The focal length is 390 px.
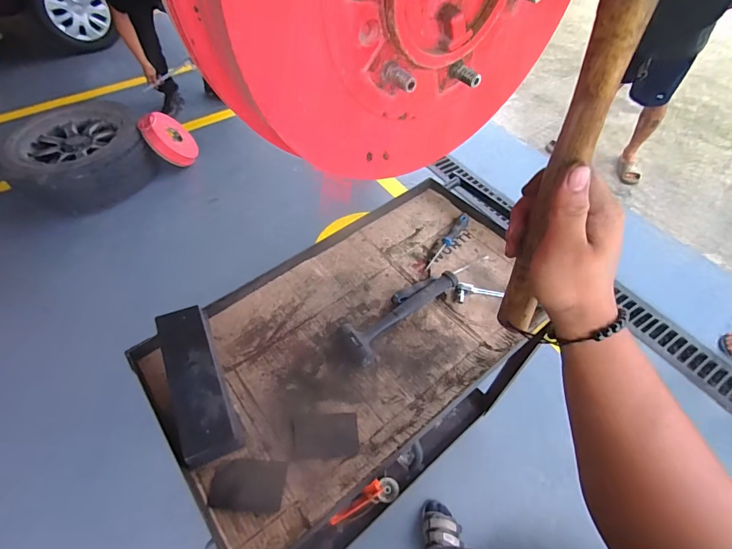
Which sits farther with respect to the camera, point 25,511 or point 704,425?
point 25,511

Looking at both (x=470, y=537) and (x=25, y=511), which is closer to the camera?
(x=470, y=537)

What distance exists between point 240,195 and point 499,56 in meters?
2.225

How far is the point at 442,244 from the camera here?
3.035ft

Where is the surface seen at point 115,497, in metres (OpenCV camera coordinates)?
(-1.441, 1.285, 2.238)

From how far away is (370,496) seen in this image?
123.1 cm

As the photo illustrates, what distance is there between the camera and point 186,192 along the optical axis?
2301 mm

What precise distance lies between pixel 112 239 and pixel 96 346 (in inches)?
29.03

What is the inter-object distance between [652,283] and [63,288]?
3.035 meters

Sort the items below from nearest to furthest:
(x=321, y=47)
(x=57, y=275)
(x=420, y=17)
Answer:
(x=321, y=47) → (x=420, y=17) → (x=57, y=275)

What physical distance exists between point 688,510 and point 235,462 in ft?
1.982

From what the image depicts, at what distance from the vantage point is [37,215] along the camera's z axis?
1.998m

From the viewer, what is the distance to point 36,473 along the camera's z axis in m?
2.097

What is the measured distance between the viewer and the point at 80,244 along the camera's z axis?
2.137 metres

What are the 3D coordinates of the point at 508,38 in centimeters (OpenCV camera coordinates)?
(12.5, -20.7, 34.2)

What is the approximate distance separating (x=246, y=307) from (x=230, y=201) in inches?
67.70

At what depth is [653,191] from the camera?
2.165 metres

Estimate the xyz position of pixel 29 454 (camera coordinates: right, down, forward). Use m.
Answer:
(-1.812, 0.971, 2.098)

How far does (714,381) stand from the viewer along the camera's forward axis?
154.6 cm

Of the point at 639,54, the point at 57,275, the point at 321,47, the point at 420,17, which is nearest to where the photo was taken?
the point at 321,47

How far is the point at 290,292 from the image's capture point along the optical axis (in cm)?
84.7

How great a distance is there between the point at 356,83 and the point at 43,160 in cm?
247.6

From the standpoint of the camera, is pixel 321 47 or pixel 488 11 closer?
pixel 321 47
